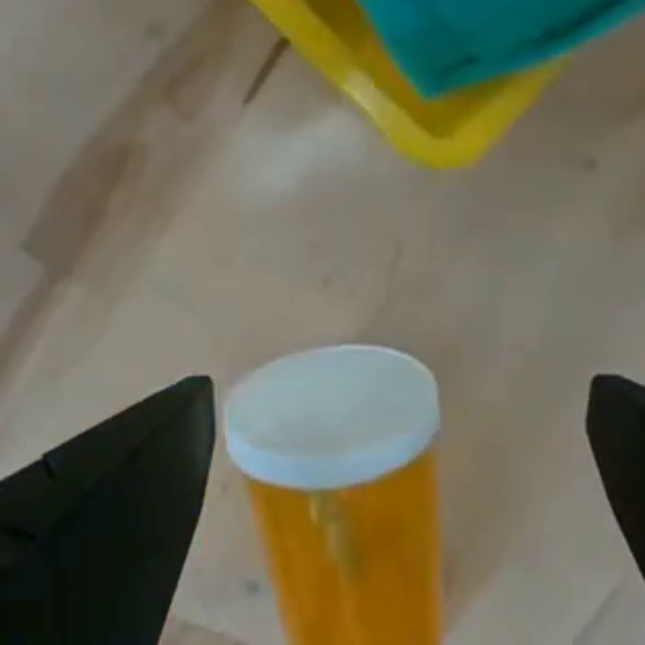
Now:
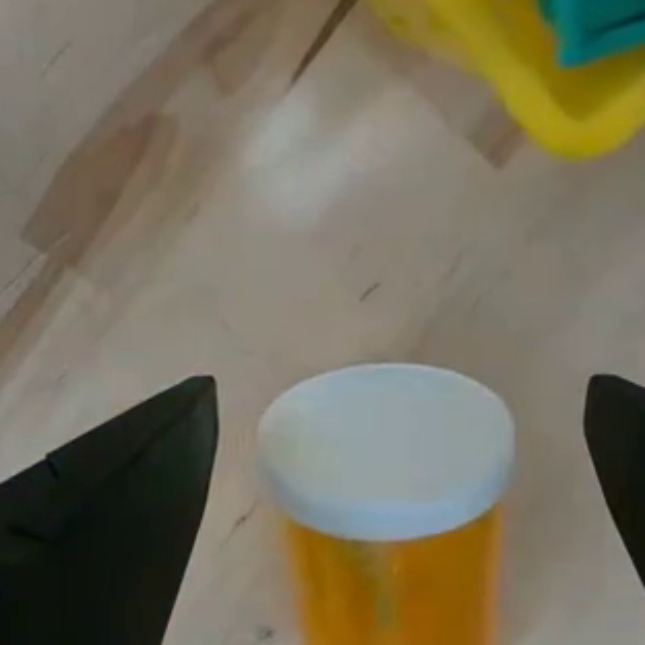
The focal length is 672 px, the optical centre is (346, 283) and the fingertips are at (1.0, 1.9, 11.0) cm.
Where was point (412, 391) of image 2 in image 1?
[362, 366]
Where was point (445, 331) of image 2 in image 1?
[395, 314]
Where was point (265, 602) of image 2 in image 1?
[249, 560]
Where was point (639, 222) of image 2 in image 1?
[563, 211]
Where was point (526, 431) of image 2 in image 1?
[469, 399]
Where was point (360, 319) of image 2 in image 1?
[319, 307]
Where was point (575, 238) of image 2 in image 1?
[506, 228]
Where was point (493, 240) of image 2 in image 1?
[431, 233]
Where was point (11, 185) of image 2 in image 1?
[10, 212]
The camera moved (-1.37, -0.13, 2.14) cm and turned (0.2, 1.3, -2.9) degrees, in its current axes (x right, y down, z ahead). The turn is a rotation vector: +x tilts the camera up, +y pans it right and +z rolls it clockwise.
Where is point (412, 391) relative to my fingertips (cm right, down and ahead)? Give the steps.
Match in image 1: (362, 366)
Lens distortion: small
Without the rotation = (362, 366) rotated by (-0.2, -1.3, 2.9) degrees = (342, 369)
Shift in x = 342 - 412 = -70 px
Pixels from centre = 342 - 346 = -4 px
Depth = (focal length * move right - pixels from centre * move ahead) / shift = (672 * (-1.37) - (-4) * 2.14) / (-70) = (-920.64 - (-8.56)) / (-70) = -912.08 / (-70) = 13.0 cm
Right of the camera = (x - centre x) * depth / focal length = (412 - 346) * 13.0 / 672 = 1.3 cm
Down from the camera = (y - centre y) * depth / focal length = (391 - 283) * 13.0 / 672 = 2.1 cm
From the fingertips = (right, down, depth) - fingertips = (1.3, 2.1, 13.0) - (1.0, 1.9, 11.0) = (0.3, 0.2, 2.0) cm
Is that point where the fingertips would close? no
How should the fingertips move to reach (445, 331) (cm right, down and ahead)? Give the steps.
Match in image 1: (395, 314)
Lens distortion: small
Without the rotation = (395, 314) rotated by (-0.2, -1.3, 2.9) degrees = (378, 318)
Shift in x = 378 - 445 = -67 px
Pixels from centre = 378 - 346 = 32 px
Depth = (focal length * move right - pixels from centre * move ahead) / shift = (672 * (-1.37) - 32 * 2.14) / (-67) = (-920.64 - 68.48) / (-67) = -989.12 / (-67) = 14.8 cm
Right of the camera = (x - centre x) * depth / focal length = (445 - 346) * 14.8 / 672 = 2.2 cm
Down from the camera = (y - centre y) * depth / focal length = (331 - 283) * 14.8 / 672 = 1.1 cm
From the fingertips = (right, down, depth) - fingertips = (2.2, 1.1, 14.8) - (1.0, 1.9, 11.0) = (1.2, -0.8, 3.8) cm
Is that point where the fingertips would close? no
